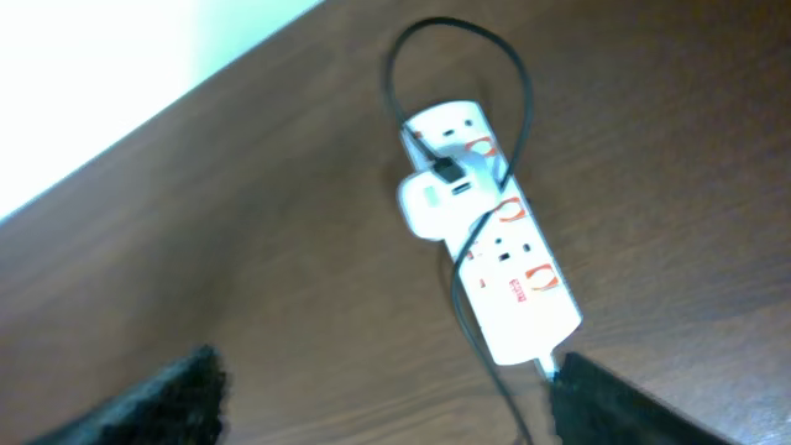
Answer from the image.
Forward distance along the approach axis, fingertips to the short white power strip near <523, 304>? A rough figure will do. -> 6 in
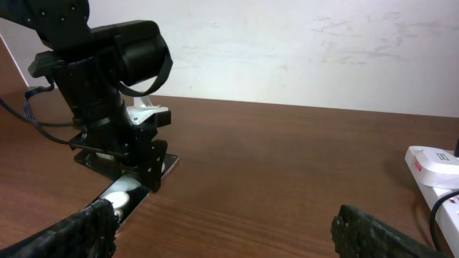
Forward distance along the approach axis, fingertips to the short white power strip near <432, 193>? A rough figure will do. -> 6 in
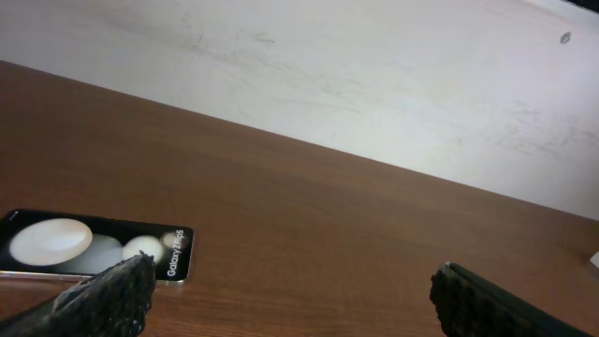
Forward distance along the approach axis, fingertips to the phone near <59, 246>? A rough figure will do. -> 5 in
